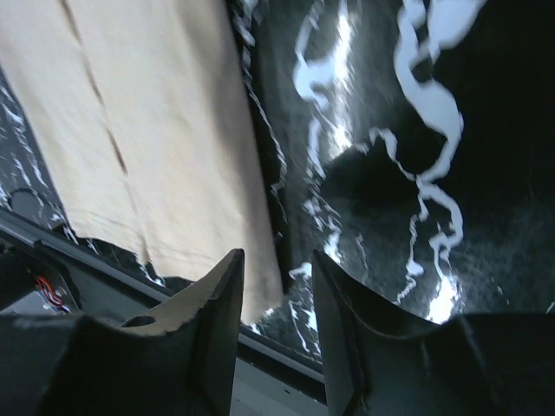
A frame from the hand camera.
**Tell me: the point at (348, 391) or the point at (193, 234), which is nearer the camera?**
The point at (348, 391).

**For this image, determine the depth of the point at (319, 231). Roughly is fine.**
Close to 17 cm.

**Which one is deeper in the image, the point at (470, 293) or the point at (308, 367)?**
That would be the point at (308, 367).

